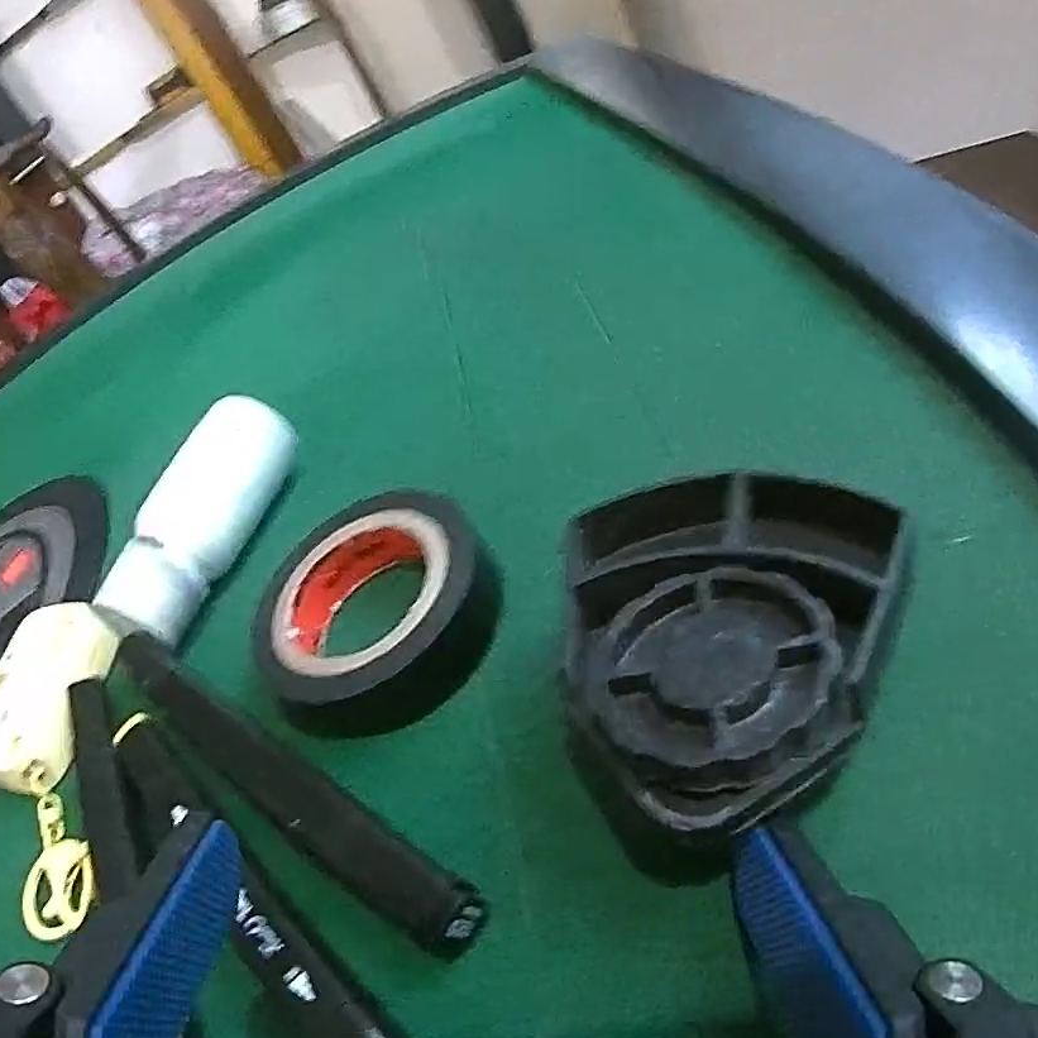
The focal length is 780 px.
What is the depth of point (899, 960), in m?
0.071
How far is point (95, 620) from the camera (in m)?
0.224
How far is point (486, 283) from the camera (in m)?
0.280
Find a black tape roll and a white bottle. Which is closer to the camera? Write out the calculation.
Black tape roll: pixel (398, 678), depth ≈ 15.7 cm
White bottle: pixel (209, 502), depth ≈ 21.3 cm
Depths: 15.7 < 21.3
Closer to the camera: black tape roll
